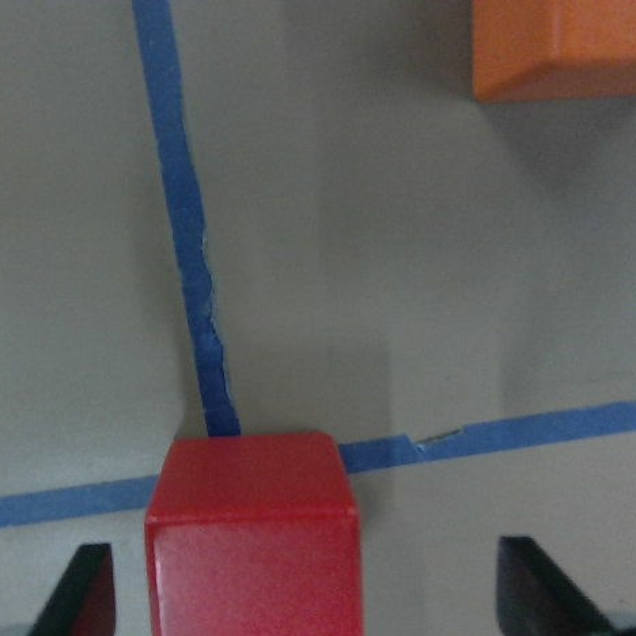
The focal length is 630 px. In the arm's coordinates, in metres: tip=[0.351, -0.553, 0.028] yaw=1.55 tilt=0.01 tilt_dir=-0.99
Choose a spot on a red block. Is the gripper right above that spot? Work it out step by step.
Red block: at (252, 542)
Going straight down, the gripper lands at: (300, 553)
Error right in the image ≈ -0.012 m
Error up in the image ≈ 0.011 m
Image right, in the arm's axes = (cos(yaw), sin(yaw)) = (cos(1.55), sin(1.55)) = (0.021, 1.000)
Image up, in the arm's axes = (-sin(yaw), cos(yaw)) = (-1.000, 0.021)
Move = error right * image right + error up * image up = -0.012 * (0.021, 1.000) + 0.011 * (-1.000, 0.021) = (-0.011, -0.012) m
New position = tip + move = (0.351, -0.553) + (-0.011, -0.012) = (0.340, -0.565) m
Distance to move = sqrt((-0.011)^2 + (-0.012)^2) = 0.016 m
Lined up (within 0.02 m)? 0.016 < 0.02, so yes
